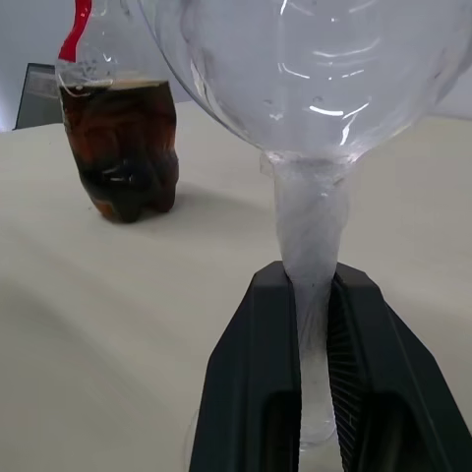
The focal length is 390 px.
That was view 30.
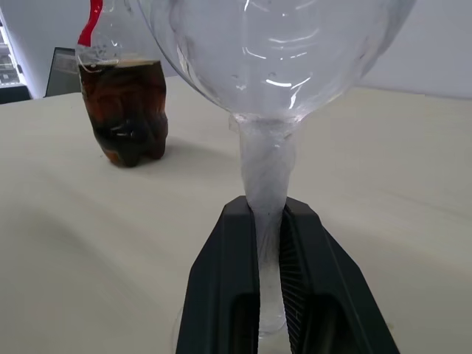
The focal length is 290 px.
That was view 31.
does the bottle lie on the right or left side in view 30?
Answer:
left
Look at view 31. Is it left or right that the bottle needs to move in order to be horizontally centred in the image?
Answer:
right
